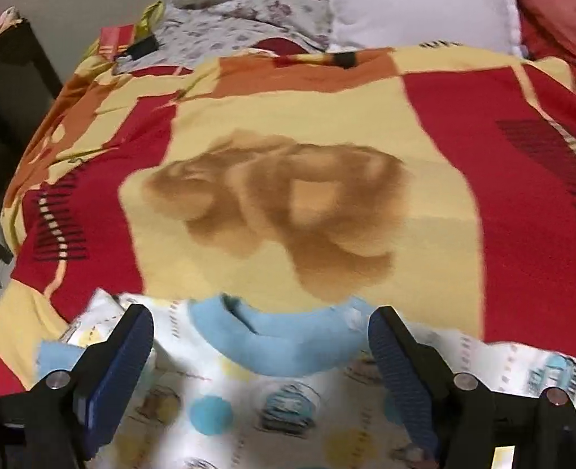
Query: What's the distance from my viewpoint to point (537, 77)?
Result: Estimated at 254 millimeters.
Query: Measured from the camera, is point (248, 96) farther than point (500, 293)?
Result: yes
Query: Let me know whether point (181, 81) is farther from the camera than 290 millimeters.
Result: yes
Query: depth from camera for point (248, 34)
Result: I'd estimate 611 millimeters.
